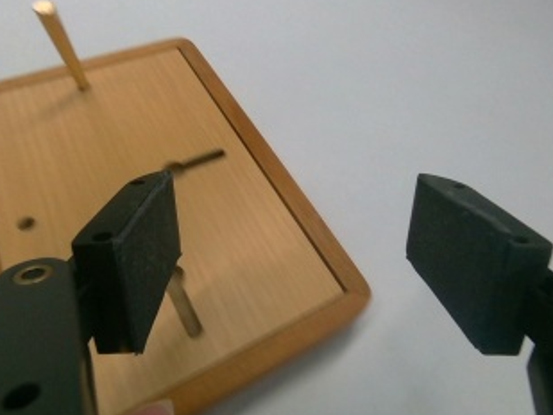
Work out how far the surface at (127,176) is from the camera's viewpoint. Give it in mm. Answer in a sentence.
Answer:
From the lens, the surface at (127,176) is about 157 millimeters away.
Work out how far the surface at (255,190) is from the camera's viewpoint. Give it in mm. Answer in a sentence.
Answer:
From the lens, the surface at (255,190) is about 160 millimeters away.
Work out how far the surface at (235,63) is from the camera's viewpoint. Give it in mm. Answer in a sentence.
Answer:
From the lens, the surface at (235,63) is about 237 millimeters away.
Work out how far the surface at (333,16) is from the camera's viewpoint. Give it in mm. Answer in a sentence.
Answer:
From the lens, the surface at (333,16) is about 277 millimeters away.
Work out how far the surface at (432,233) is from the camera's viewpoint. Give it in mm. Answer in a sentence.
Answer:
From the lens, the surface at (432,233) is about 98 millimeters away.
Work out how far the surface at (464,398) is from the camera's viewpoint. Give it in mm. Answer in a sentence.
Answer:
From the lens, the surface at (464,398) is about 142 millimeters away.
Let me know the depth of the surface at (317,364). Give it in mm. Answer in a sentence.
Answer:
The image puts the surface at (317,364) at a depth of 143 millimeters.
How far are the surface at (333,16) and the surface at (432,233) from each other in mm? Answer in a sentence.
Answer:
The surface at (333,16) and the surface at (432,233) sit about 229 millimeters from each other.
